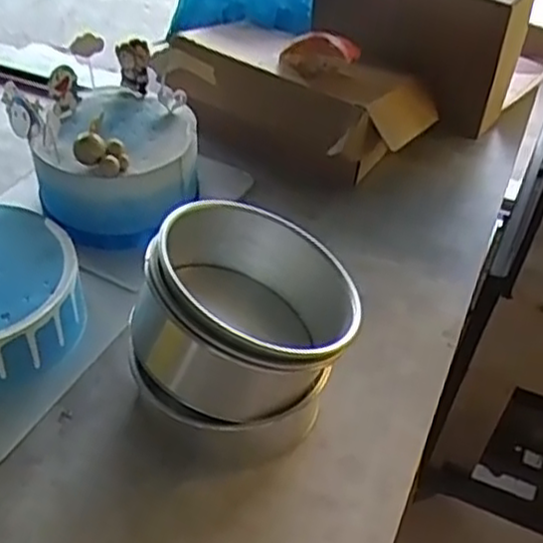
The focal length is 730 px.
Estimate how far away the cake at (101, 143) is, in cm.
90.5
